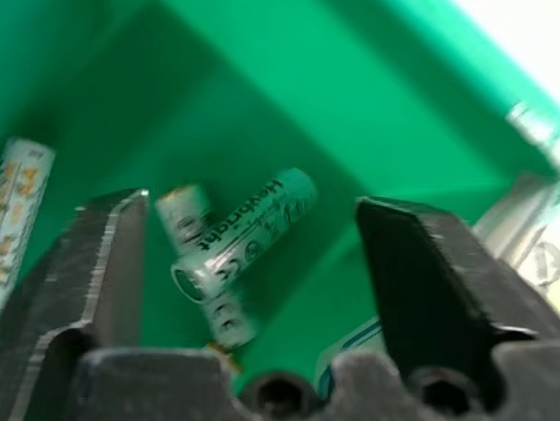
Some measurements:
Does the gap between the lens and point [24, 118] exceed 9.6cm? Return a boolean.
True
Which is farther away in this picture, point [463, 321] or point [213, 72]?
Point [213, 72].
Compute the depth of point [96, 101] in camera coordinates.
20.2cm.
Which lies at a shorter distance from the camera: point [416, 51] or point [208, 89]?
Point [416, 51].
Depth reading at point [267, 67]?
20.7cm.
